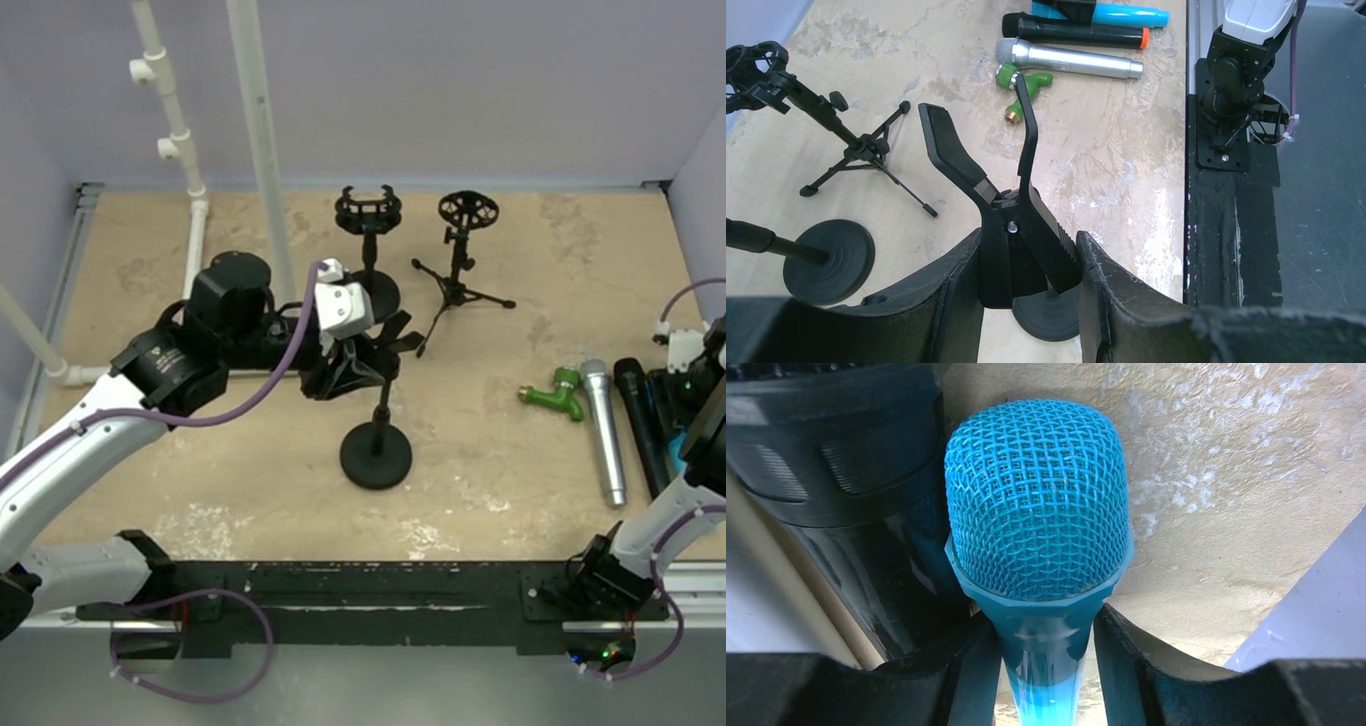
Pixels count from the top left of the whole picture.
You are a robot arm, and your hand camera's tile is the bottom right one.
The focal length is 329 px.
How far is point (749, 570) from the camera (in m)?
0.10
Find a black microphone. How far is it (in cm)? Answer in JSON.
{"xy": [839, 454], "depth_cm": 5.6}
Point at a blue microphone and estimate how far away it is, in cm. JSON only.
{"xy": [1037, 499], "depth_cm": 6.8}
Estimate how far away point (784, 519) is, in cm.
6.5
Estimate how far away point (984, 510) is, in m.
0.07
